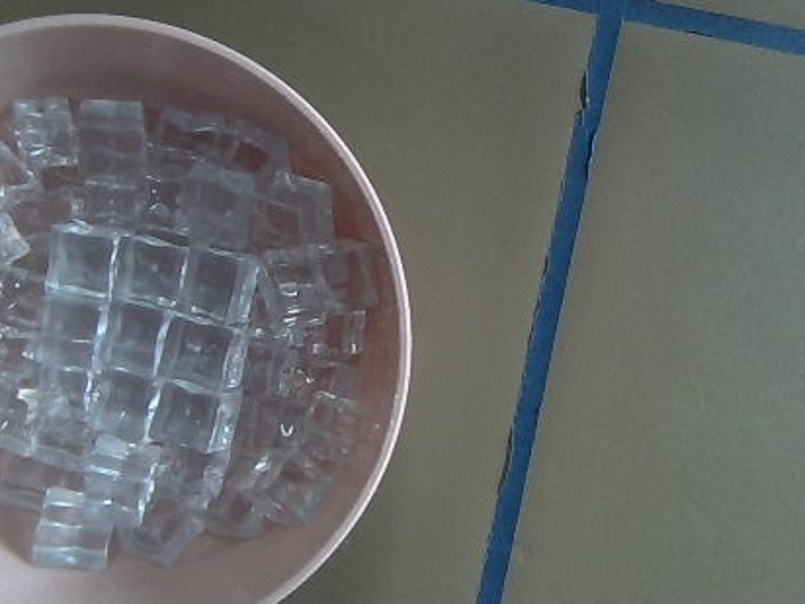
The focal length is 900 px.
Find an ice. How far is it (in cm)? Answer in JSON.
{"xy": [69, 540], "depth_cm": 32.6}
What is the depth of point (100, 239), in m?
0.320
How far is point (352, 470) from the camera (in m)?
0.308
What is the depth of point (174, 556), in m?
0.333
